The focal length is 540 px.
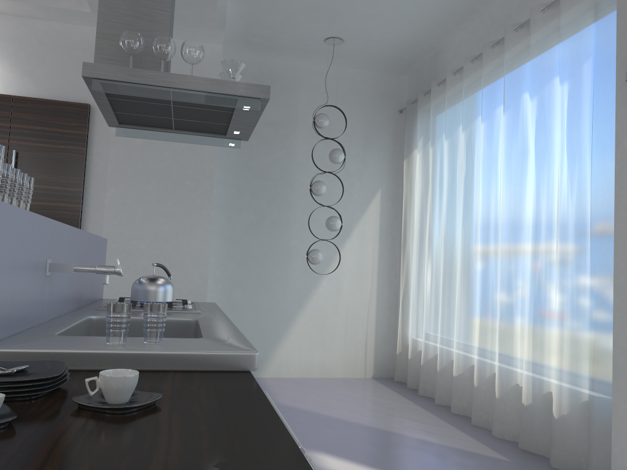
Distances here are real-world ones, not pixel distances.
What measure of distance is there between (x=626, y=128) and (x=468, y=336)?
2.20 metres

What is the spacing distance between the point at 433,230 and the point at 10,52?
4090 millimetres

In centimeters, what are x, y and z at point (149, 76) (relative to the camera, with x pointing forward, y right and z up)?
(267, -81, 78)

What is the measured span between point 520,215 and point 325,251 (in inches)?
99.1

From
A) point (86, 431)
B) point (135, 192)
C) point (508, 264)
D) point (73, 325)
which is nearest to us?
point (86, 431)

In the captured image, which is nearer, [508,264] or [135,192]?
[508,264]

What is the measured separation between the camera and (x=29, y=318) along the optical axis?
185 cm

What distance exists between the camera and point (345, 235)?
20.0 ft

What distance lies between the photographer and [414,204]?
585cm

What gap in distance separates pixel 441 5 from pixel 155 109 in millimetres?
2836

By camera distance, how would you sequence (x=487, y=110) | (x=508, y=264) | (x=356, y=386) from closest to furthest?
(x=508, y=264) → (x=487, y=110) → (x=356, y=386)

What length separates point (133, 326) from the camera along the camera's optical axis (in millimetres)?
2449

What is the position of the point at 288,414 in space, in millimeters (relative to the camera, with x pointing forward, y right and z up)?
(4357, -204, -1442)

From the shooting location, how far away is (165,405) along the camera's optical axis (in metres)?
1.14

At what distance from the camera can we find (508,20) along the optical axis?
173 inches

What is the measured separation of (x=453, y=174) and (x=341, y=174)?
1.52m

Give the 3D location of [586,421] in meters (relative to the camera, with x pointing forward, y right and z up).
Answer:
(3.25, 1.63, -1.11)

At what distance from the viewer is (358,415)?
4.45 m

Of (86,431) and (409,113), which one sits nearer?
(86,431)

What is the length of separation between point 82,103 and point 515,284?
12.6 feet

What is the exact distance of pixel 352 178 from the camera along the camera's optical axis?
6169 millimetres

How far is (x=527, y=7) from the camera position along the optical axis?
4.15 meters
